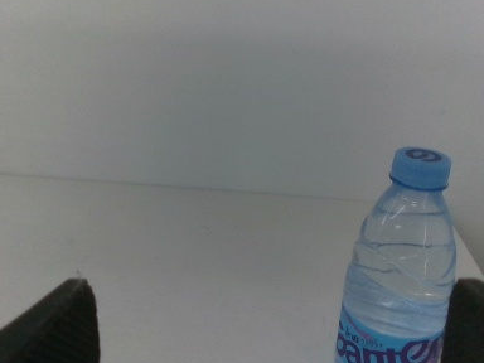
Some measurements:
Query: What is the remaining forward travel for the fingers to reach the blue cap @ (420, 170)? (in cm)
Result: The blue cap @ (420, 170): 19.2 cm.
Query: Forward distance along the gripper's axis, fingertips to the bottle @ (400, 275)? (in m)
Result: 0.187 m along the approach axis.
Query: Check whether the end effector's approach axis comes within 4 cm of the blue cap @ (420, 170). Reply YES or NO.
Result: NO.
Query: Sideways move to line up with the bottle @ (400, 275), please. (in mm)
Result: That's 84 mm to the right.
